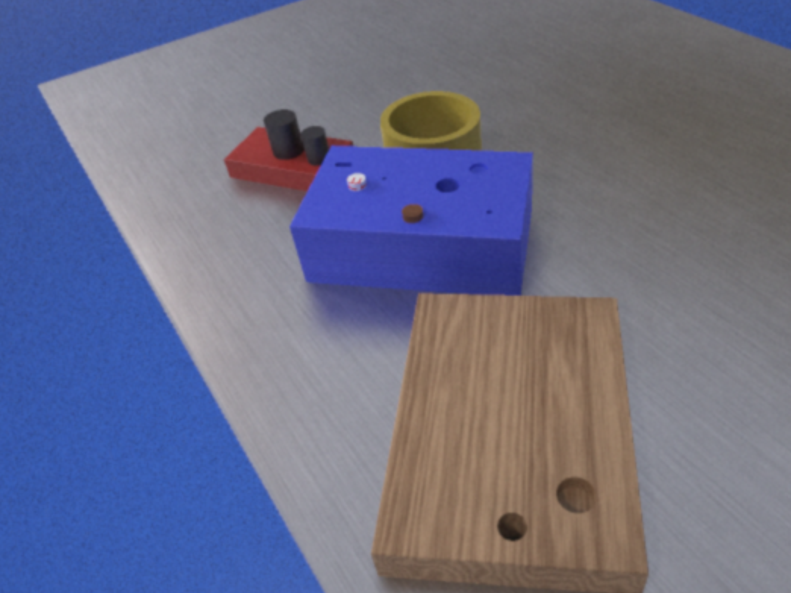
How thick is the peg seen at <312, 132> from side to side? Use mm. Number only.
22

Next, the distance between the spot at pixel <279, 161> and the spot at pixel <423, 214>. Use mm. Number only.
201

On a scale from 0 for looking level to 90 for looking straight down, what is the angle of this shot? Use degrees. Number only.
45

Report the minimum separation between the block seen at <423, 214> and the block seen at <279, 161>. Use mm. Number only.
18

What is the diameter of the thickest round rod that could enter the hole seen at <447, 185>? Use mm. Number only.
19

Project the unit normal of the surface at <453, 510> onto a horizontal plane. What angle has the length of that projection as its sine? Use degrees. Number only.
0

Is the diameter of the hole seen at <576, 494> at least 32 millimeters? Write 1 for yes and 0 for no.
0

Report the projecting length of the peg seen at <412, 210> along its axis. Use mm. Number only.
6

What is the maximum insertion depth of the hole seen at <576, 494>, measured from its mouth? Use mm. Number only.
12

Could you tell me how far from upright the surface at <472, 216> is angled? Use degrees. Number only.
90

